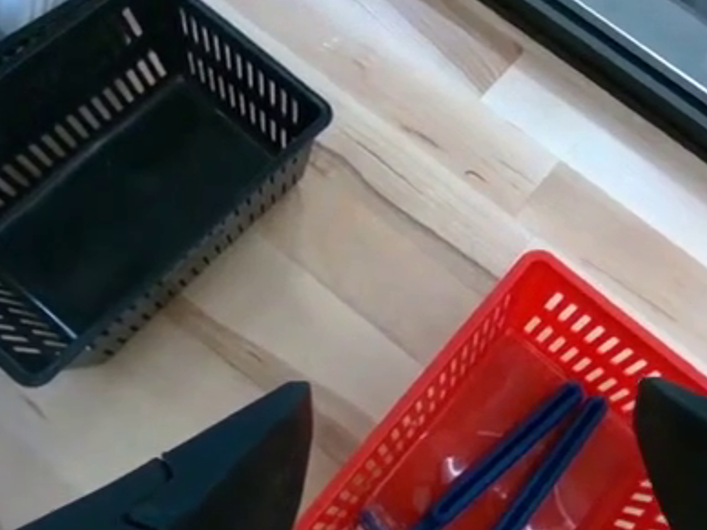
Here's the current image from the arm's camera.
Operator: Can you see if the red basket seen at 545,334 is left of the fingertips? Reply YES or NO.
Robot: NO.
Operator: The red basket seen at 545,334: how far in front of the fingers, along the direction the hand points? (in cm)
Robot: 15.0 centimeters.
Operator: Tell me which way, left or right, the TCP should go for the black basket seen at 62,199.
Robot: Left.
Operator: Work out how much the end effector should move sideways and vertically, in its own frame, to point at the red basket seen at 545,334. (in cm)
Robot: Right by 4.0 centimeters; down by 4.7 centimeters.
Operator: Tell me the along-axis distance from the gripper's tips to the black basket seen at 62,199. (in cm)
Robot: 18.0 centimeters.
